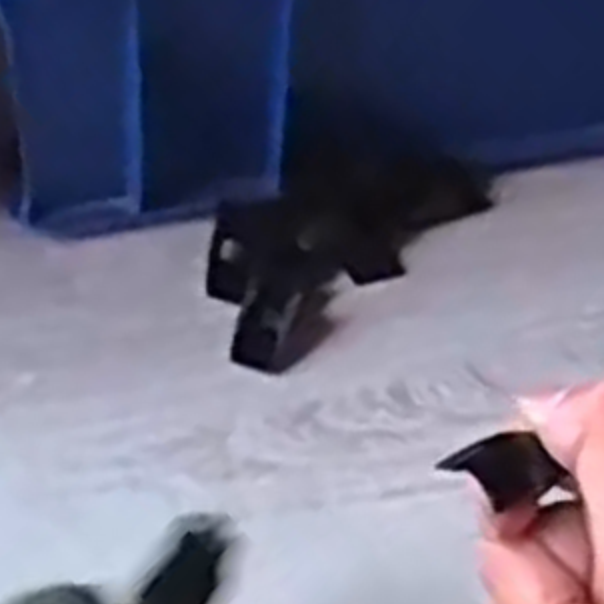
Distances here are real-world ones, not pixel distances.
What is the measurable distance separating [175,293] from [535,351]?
12.1cm

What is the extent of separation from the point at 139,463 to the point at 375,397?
0.08 meters

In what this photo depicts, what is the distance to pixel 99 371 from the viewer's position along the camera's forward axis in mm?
467

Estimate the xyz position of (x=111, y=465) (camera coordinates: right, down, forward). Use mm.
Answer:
(-57, 48, 444)

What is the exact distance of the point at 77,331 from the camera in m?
0.48

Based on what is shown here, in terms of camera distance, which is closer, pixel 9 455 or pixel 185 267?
pixel 9 455

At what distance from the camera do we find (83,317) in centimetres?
48.3

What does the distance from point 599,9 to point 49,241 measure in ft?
0.69

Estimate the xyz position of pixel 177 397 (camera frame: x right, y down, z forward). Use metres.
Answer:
(-0.039, 0.029, 0.463)

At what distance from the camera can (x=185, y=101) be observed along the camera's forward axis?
0.51 meters

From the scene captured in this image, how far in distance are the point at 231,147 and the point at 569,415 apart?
0.21 metres

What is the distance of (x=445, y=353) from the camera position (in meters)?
0.49

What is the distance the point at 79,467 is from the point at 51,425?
0.061 ft

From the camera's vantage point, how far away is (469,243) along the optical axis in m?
0.52

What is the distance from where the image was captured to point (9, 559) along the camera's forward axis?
421 mm

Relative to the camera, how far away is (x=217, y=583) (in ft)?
1.19

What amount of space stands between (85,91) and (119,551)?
5.72 inches

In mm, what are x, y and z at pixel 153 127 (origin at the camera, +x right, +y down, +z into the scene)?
(-52, -61, 517)

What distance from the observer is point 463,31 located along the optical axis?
1.634ft
